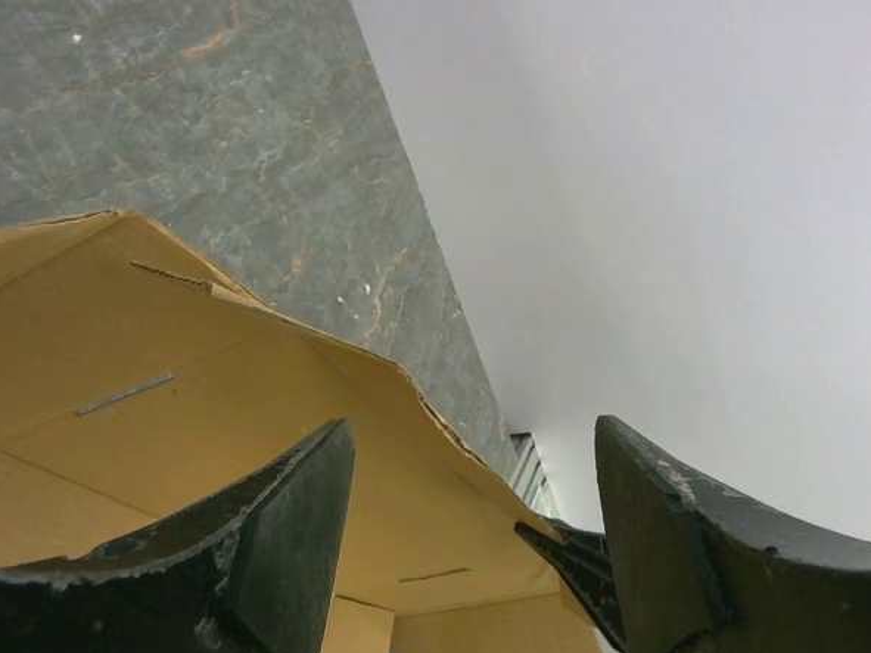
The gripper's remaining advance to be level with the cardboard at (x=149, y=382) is 5.4 cm.
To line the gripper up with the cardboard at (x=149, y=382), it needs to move 12.5 cm to the left.
